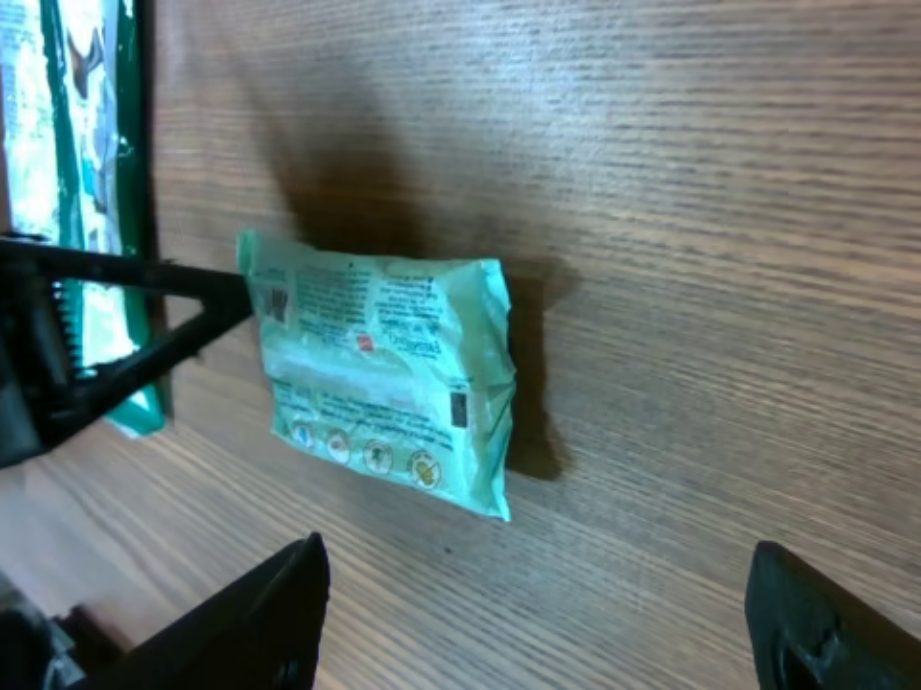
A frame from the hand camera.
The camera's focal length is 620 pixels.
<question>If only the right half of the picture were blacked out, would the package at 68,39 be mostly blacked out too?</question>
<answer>no</answer>
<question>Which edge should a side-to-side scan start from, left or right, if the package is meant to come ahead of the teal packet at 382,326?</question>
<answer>left</answer>
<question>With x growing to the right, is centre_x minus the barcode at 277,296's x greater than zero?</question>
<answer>yes</answer>
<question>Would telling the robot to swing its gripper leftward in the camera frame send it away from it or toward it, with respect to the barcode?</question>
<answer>toward it</answer>
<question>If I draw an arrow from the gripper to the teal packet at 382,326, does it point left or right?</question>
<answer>left</answer>
